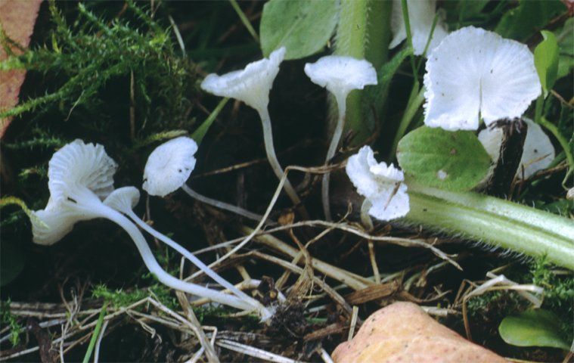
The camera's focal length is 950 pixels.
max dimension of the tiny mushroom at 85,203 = 1.0 in
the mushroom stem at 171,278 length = 0.8 in
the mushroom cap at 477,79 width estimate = 0.4 in
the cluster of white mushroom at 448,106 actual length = 2.0 in
